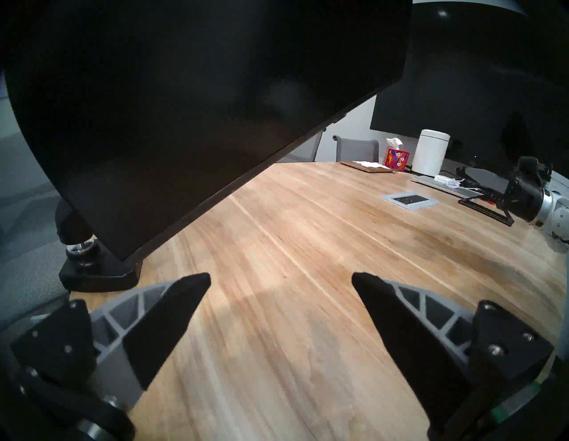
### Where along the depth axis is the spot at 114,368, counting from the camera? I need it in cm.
4.8 centimeters

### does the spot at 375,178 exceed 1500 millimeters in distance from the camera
no

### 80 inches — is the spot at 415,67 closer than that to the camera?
yes

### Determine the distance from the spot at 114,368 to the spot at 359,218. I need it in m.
0.535 meters

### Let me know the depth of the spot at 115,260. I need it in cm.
26.1 centimeters

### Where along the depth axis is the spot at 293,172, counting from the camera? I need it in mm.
873 millimeters

